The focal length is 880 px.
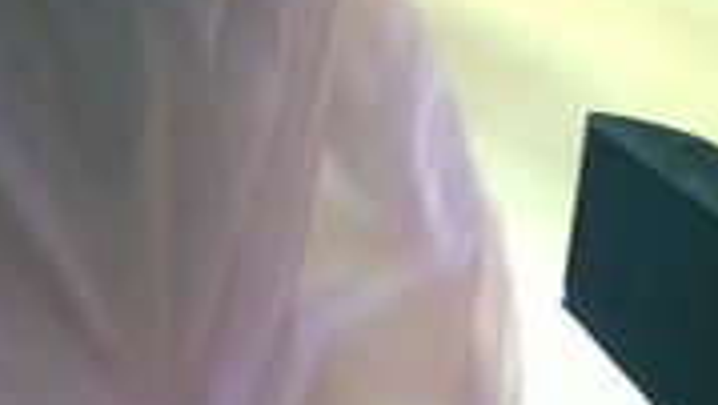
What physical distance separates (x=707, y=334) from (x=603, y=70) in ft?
0.884

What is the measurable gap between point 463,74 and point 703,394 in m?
0.258

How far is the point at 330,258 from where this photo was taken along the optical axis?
28.3 cm

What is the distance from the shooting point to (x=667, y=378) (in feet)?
0.304

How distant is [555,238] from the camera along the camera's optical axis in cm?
29.7

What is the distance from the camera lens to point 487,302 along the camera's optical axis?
0.281 metres

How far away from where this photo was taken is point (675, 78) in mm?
341

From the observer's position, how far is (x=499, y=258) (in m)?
0.291

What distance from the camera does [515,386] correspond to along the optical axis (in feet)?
0.875

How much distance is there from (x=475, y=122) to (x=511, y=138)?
1.3 cm

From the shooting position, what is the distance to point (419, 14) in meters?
0.356

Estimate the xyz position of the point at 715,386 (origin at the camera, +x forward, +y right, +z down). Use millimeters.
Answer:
(86, 31, 16)

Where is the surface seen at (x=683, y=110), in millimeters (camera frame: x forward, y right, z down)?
(331, 112, -34)

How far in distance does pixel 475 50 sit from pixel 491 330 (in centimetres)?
11.9

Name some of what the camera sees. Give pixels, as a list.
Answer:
- draped bag (46, 26)
